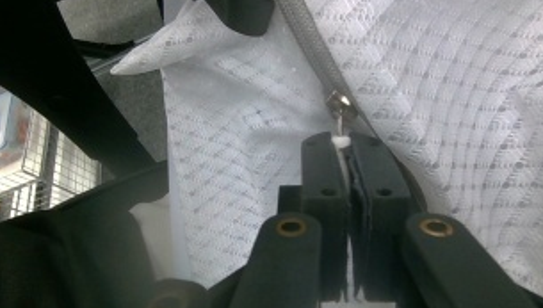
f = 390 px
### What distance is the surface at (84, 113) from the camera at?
~38.8 centimeters.

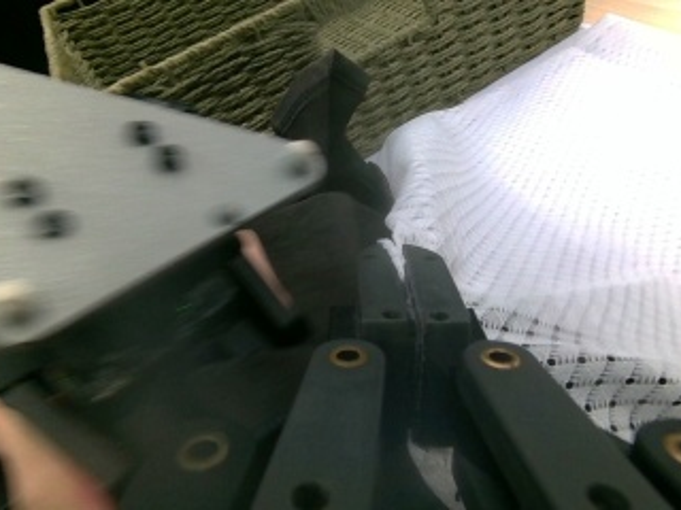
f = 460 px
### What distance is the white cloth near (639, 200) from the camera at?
~24.8 centimeters.

